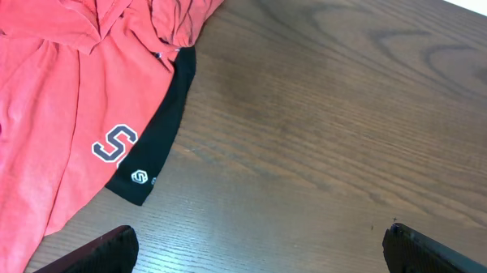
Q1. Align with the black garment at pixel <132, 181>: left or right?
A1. left

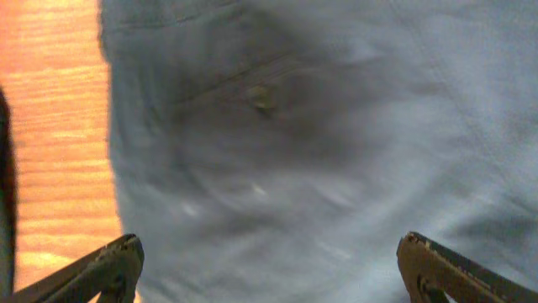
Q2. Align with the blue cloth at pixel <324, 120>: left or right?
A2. right

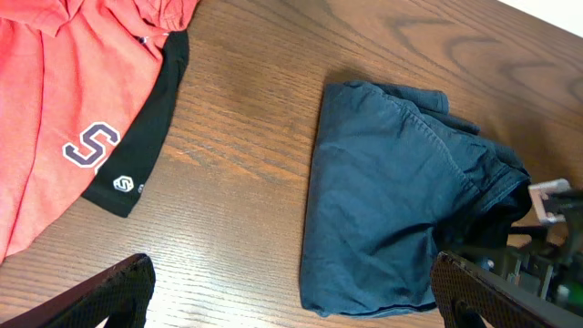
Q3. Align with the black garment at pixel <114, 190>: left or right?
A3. left

